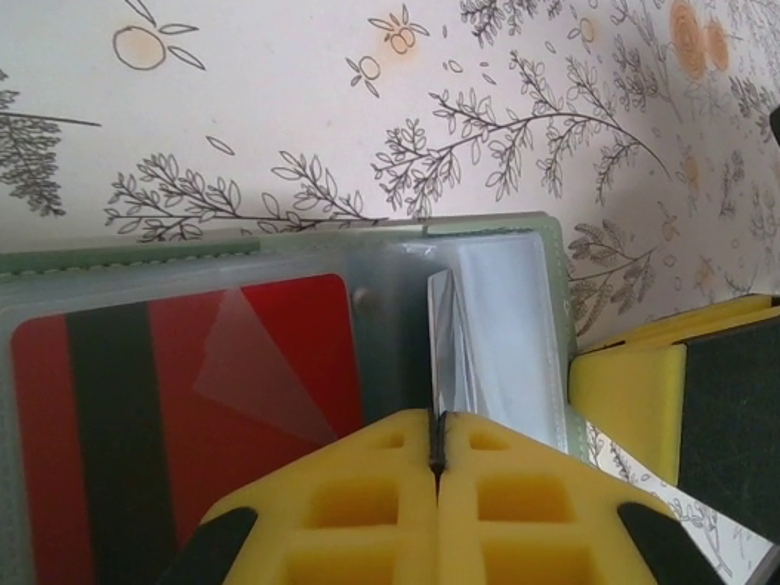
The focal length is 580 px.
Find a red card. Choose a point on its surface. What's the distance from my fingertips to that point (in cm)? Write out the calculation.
Where the fingertips would meet: pixel (436, 441), depth ~ 9.4 cm
Red card: pixel (159, 406), depth ~ 8.9 cm
Forward = object depth - fingertip depth = 8.9 - 9.4 = -0.5 cm
Right of the fingertips ~ -4.3 cm
Down from the fingertips ~ -0.7 cm
Total distance = sqrt(forward**2 + right**2 + down**2) = sqrt((-0.5)**2 + (-4.3)**2 + (-0.7)**2) = 4.4 cm
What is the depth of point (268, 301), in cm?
10.4
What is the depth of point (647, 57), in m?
0.244
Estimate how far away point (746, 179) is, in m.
0.316
